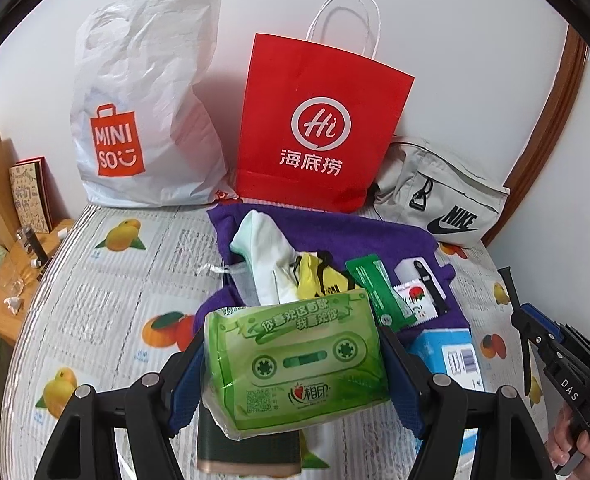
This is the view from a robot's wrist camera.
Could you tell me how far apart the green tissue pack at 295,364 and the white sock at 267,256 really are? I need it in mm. 193 mm
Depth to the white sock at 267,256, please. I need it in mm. 277 mm
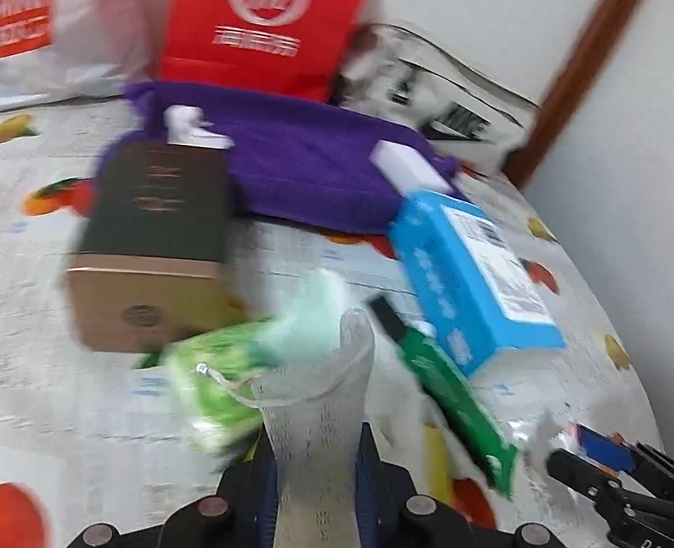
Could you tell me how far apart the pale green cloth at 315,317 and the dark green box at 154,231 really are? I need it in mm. 85 mm
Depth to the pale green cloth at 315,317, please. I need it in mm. 168 mm
